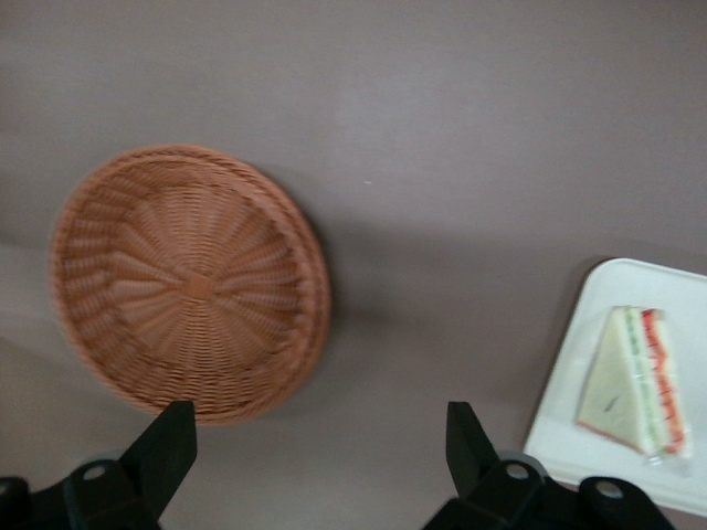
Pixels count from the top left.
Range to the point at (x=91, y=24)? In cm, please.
42.9 cm
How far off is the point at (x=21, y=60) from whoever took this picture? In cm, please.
44.3 cm
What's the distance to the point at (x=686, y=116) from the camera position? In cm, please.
40.1 cm
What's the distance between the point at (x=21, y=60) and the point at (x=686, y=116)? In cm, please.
66.3 cm
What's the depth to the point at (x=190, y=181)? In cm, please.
44.1 cm
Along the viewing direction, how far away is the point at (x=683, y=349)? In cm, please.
45.2 cm
